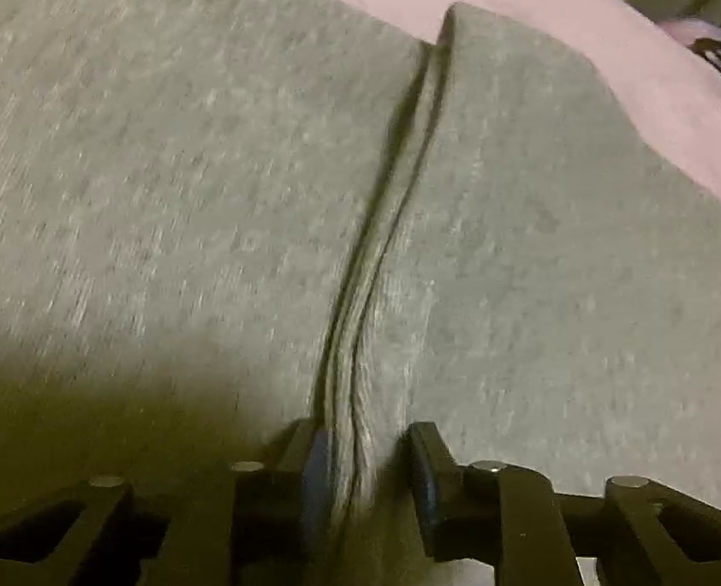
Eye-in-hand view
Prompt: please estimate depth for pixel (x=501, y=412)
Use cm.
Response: It's roughly 17.8 cm from the lens.

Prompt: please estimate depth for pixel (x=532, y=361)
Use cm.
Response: It's roughly 19.1 cm from the lens.

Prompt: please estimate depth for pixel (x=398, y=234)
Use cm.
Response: It's roughly 18.3 cm from the lens.

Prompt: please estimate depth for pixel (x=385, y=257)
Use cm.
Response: It's roughly 17.8 cm from the lens.

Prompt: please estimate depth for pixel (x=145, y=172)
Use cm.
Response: It's roughly 16.7 cm from the lens.

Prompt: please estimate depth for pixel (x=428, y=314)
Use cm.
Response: It's roughly 17.8 cm from the lens.

